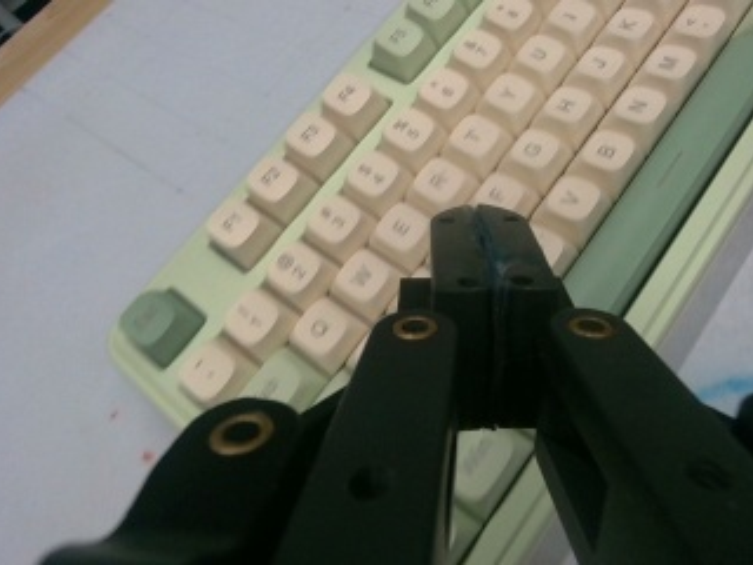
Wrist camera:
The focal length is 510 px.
> I'm curious, is the Ctrl key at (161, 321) narrower than 1 cm?
Options: Yes | No
No
> To put the Ctrl key at the keyboard at (594, 114), which way in the frame must it move? Answer with up or down.
Options: up | down
up
> As the image shows it, is the keyboard at (594, 114) left or right of the Ctrl key?
Options: right | left
right
